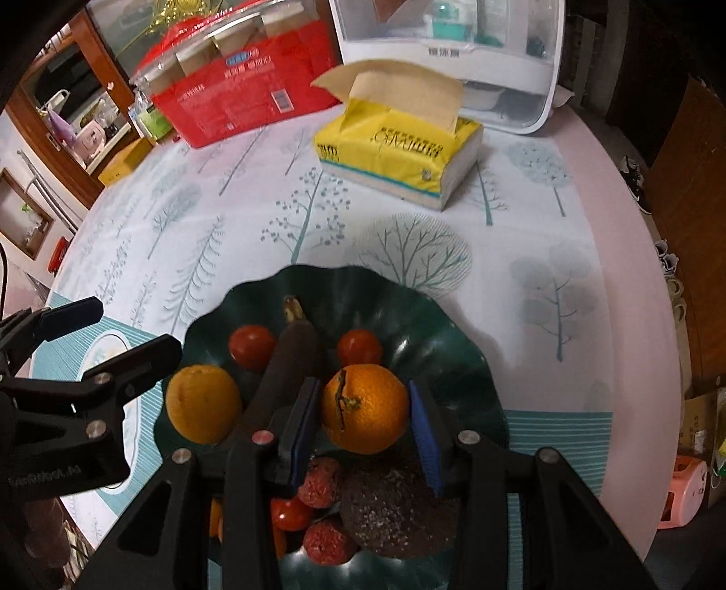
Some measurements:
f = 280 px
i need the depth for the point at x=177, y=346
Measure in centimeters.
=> 10.6
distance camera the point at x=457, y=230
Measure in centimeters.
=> 20.9
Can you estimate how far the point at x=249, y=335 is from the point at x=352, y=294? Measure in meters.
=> 0.071
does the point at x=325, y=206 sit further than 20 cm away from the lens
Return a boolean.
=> true
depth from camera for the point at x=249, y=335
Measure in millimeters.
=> 166
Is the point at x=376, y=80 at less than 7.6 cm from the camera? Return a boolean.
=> false
